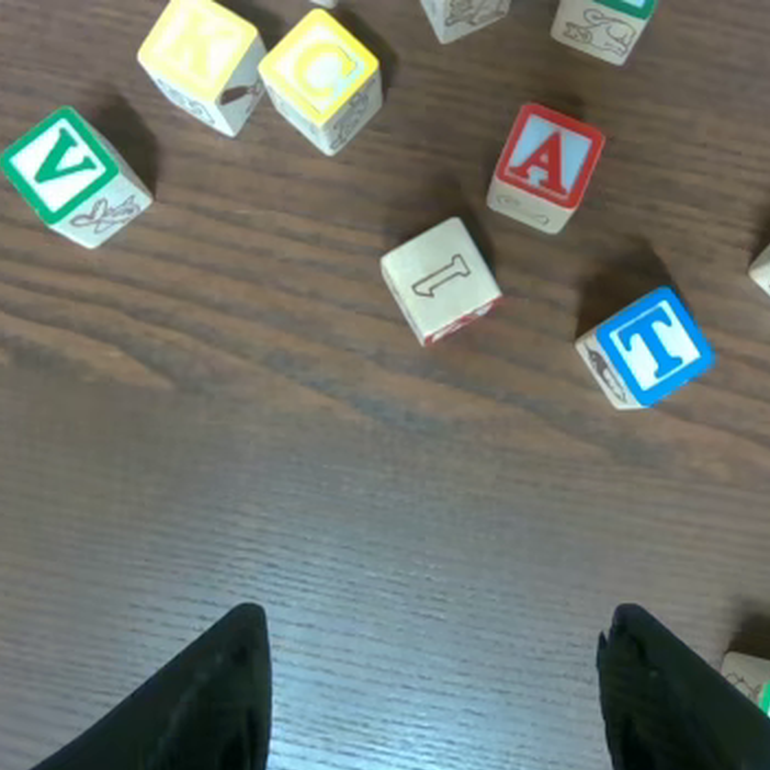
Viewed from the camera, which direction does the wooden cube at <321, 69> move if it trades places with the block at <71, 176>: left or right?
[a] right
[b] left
b
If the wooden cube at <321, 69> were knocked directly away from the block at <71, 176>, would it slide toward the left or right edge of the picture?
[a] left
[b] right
b
